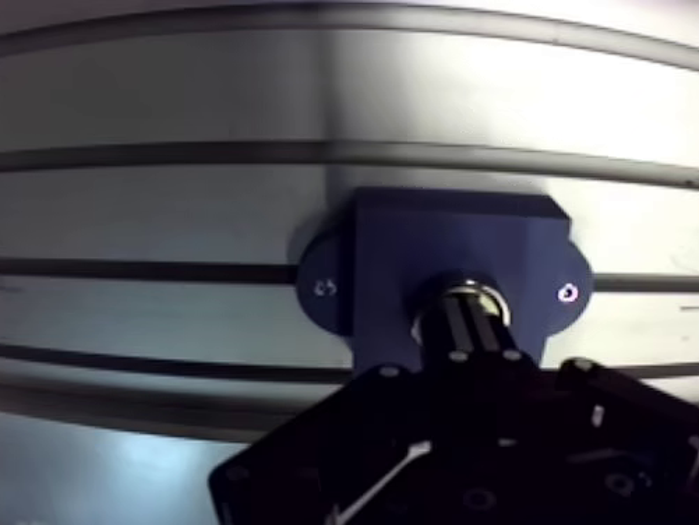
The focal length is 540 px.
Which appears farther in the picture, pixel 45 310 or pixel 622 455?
pixel 45 310

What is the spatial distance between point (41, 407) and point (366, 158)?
210mm

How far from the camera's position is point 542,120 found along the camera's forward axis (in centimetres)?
18.2

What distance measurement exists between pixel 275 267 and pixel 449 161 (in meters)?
0.081

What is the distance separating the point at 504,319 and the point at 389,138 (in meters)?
0.075

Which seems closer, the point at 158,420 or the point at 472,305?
the point at 472,305

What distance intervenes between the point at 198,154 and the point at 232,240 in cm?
3.6

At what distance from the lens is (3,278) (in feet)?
0.714

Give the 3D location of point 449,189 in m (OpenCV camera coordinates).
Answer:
(0.037, -0.027, 0.193)

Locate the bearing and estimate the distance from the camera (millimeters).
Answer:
[480,289], 179 millimeters

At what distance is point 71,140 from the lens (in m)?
0.188

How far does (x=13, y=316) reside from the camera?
22.7cm

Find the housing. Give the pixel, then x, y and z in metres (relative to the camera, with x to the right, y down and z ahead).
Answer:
[454, 231], at (0.036, -0.011, 0.180)

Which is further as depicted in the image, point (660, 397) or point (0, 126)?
point (0, 126)

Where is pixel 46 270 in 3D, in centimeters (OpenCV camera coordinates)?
(-13.9, 0.3, 21.8)

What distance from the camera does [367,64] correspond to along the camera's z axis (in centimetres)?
17.6

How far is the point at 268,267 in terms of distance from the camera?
21.6 centimetres

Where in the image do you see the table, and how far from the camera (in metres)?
(126, 210), 0.202 metres

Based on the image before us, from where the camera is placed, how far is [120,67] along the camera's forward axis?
0.177 meters

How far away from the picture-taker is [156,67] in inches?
6.99
